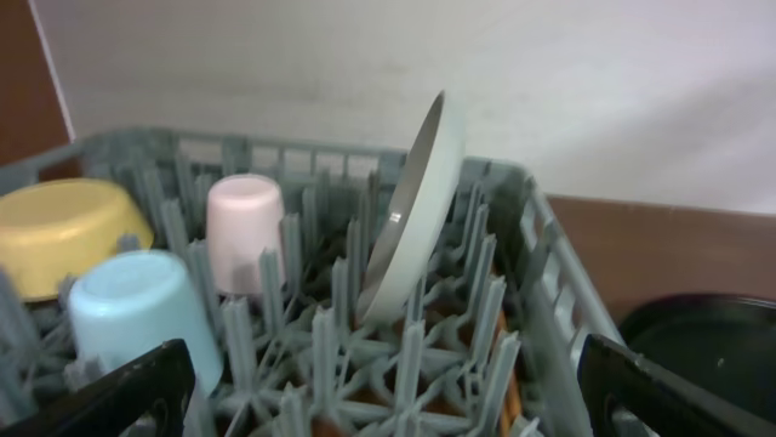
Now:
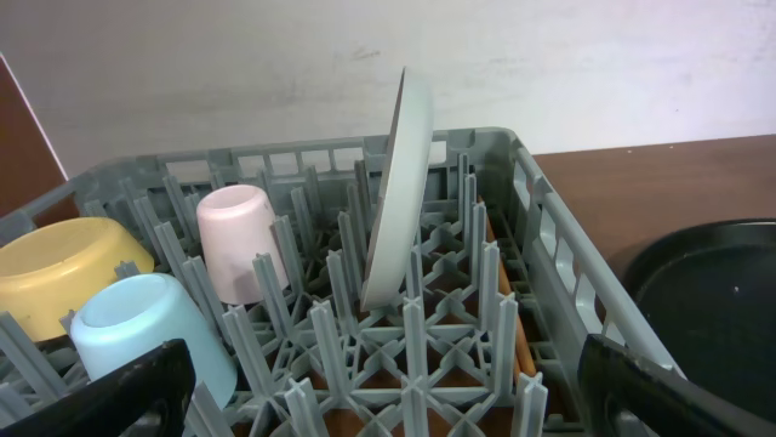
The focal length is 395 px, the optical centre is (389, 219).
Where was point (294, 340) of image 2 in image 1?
[284, 340]
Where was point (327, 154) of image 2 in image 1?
[342, 159]
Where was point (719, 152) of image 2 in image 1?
[718, 222]
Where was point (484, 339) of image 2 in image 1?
[473, 370]
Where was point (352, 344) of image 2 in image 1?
[341, 353]
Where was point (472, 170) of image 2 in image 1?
[482, 200]
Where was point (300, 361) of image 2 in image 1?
[288, 362]
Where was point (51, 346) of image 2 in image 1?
[36, 303]
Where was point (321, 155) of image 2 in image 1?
[336, 159]
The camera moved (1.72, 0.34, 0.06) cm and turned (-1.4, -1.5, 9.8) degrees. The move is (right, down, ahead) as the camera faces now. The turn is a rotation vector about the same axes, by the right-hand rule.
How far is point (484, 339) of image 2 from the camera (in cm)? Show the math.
Match in image 1: (473, 370)
Lens distortion: small
Without the rotation = (473, 370) rotated by (1.4, 1.5, -9.8) degrees = (507, 343)
Shift in x = 507 - 484 = 23 px
Pixels from centre = 507 - 389 = 118 px
Depth = (focal length * move right - pixels from centre * move ahead) / shift = (395 * 1.72 - 118 * 0.06) / 23 = (679.4 - 7.08) / 23 = 672.32 / 23 = 29.2 cm
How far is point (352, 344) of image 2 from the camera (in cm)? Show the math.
Match in image 1: (341, 353)
Lens distortion: small
Without the rotation = (341, 353) rotated by (1.4, 1.5, -9.8) degrees = (374, 347)
Shift in x = 374 - 352 = 22 px
Pixels from centre = 374 - 389 = -15 px
Depth = (focal length * move right - pixels from centre * move ahead) / shift = (395 * 1.72 - (-15) * 0.06) / 22 = (679.4 - (-0.9)) / 22 = 680.3 / 22 = 30.9 cm
